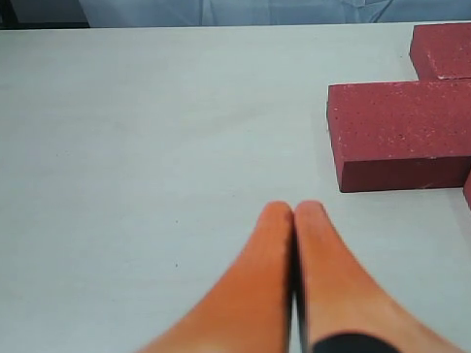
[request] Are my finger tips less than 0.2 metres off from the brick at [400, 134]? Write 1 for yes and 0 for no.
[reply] 0
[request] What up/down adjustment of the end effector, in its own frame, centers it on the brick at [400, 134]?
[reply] 0.122 metres down
